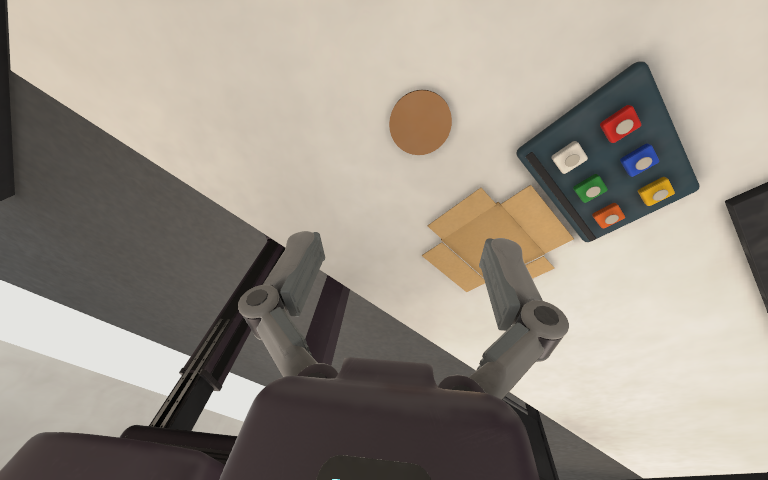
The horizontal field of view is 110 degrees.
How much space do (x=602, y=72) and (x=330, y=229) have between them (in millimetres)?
522

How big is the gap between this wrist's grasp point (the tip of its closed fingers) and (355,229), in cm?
47.9

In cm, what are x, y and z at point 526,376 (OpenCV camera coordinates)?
(49.7, 47.6, 93.9)

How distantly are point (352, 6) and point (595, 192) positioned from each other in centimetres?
45.8

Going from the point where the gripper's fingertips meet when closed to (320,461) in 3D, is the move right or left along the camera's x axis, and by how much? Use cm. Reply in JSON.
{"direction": "left", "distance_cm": 1.8}

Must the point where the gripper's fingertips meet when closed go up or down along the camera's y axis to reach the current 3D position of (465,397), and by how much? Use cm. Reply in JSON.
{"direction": "down", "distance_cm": 2.9}

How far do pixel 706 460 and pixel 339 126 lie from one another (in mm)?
2210

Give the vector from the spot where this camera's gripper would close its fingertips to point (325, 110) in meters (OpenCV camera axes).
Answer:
(-0.103, -0.215, 0.320)

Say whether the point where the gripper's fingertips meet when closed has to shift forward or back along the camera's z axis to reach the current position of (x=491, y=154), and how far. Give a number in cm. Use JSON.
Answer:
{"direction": "forward", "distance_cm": 33.9}

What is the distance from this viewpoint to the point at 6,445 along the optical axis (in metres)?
2.850

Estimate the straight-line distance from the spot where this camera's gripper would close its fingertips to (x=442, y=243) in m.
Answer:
0.481

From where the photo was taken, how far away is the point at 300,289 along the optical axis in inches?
3.93

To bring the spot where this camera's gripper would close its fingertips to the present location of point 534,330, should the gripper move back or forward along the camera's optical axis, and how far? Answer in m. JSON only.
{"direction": "back", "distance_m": 0.041}

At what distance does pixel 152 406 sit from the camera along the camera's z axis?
12.261 feet

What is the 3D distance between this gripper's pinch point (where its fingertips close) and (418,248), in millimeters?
496

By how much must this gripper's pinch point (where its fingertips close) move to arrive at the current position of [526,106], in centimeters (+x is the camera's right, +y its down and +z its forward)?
(20.9, -20.5, 28.8)

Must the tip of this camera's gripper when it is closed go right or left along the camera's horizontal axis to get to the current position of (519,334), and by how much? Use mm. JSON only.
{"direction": "right", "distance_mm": 32}

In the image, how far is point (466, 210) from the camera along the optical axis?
1.728 ft

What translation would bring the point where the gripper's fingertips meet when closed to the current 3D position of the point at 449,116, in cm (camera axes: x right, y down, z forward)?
(9.5, -19.7, 30.2)

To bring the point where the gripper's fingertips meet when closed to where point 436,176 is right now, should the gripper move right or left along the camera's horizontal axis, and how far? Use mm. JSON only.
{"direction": "right", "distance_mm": 89}
